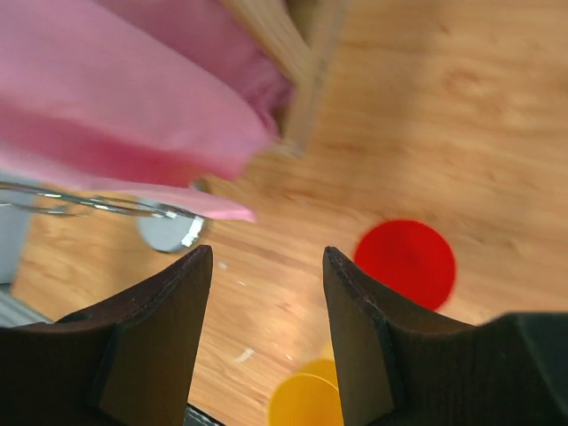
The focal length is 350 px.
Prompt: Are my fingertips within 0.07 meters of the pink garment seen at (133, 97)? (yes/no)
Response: no

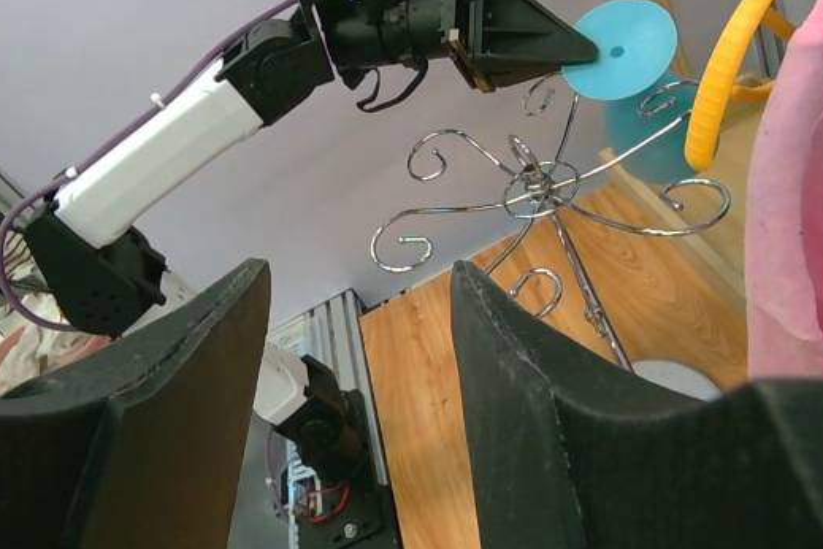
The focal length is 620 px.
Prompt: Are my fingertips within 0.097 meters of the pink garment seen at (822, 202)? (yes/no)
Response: no

